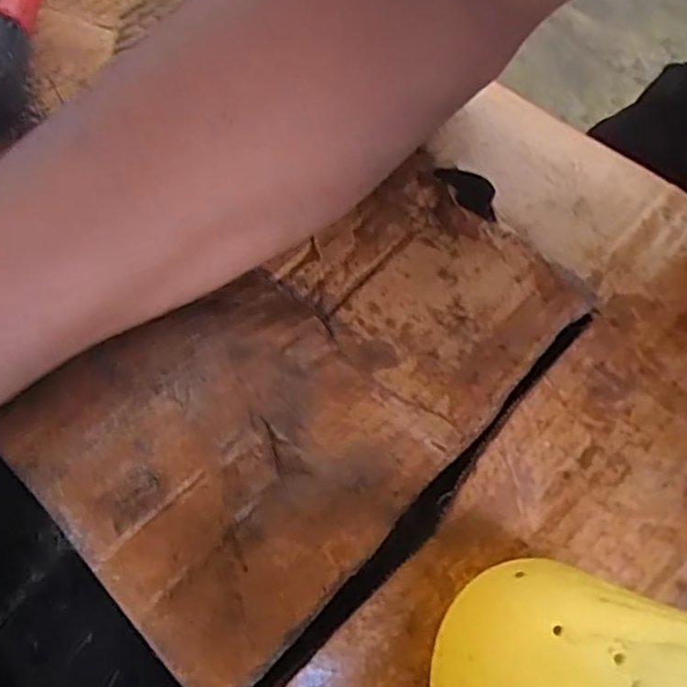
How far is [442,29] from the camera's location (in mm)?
221

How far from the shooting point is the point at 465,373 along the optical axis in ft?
0.804

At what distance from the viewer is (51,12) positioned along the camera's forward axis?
0.280 m

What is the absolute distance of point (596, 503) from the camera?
0.797ft

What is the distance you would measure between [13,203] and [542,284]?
7.32 inches

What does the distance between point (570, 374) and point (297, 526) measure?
4.56 inches

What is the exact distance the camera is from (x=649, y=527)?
24.4 cm

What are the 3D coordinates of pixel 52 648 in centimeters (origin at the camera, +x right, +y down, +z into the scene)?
(-12.7, 13.2, 28.9)

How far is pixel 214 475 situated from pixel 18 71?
175 mm

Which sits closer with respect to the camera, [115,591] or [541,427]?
[115,591]

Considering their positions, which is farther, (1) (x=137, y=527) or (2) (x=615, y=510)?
(2) (x=615, y=510)

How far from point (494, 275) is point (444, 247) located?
22 mm

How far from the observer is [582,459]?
247 millimetres

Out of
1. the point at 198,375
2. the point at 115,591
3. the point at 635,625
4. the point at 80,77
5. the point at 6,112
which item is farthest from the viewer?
the point at 80,77

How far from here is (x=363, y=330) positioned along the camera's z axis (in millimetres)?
250

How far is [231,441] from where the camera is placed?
210 millimetres

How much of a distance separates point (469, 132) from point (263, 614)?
20.4 cm

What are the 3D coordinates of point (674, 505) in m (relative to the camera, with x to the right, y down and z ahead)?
(0.113, 0.055, 0.247)

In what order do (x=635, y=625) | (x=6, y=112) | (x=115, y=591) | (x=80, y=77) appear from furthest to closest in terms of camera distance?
1. (x=80, y=77)
2. (x=6, y=112)
3. (x=115, y=591)
4. (x=635, y=625)

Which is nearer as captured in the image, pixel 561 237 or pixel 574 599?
pixel 574 599

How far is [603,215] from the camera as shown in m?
0.284

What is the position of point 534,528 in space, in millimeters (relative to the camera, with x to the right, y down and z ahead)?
(64, 62, 239)
